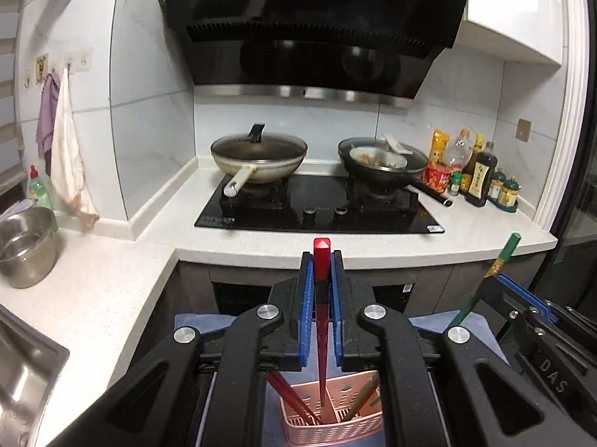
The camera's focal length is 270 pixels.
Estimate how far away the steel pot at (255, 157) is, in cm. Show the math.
Physical size ≈ 17.8 cm
Edges: (251, 129), (270, 182)
Size in the image = sqrt((270 - 251)^2 + (182 - 129)^2) = 56 px
Distance = focal length * physical size / size in the image = 270 * 17.8 / 56 = 85.8 cm
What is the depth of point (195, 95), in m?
1.015
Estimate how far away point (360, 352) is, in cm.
6.6
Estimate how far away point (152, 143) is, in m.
0.714
